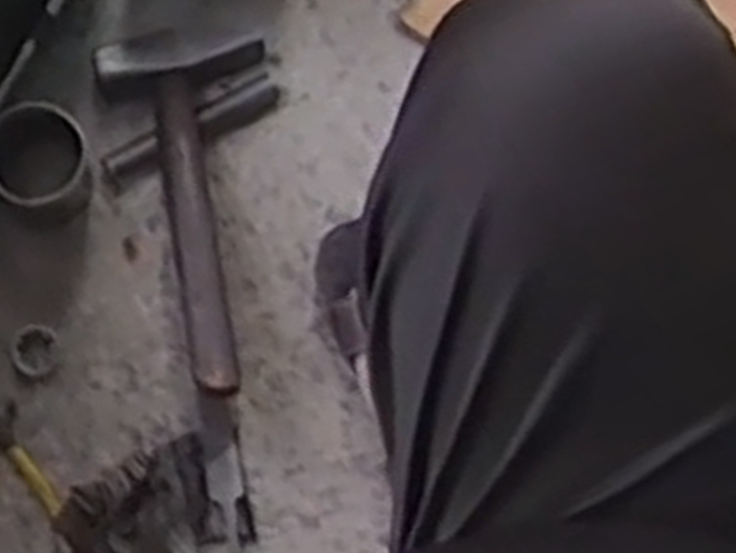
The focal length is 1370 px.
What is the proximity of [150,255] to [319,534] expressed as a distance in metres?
0.228

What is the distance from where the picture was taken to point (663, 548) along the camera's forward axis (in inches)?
19.46

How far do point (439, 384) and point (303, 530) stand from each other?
431 millimetres

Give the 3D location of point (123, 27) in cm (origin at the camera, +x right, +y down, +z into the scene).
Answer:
(-18.3, -18.7, 101.5)

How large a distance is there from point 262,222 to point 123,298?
116 millimetres

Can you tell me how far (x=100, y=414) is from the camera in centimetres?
96.2

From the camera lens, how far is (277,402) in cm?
98.6

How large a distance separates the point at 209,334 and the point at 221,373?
0.089 feet

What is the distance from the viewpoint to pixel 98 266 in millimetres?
982

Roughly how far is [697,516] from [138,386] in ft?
1.723

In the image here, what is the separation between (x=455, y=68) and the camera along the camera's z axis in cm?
53.0

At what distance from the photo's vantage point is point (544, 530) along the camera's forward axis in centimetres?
52.1

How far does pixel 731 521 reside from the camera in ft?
1.749

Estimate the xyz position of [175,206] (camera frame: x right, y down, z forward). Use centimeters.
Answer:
(-13.6, -5.0, 96.3)

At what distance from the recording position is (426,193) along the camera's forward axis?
54.6cm

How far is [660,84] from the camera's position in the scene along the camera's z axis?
0.525m

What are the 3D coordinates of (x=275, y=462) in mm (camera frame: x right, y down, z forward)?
(-66, 130, 971)

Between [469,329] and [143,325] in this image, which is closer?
[469,329]

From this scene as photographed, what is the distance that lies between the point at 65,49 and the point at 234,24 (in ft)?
0.418

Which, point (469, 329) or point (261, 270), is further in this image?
point (261, 270)
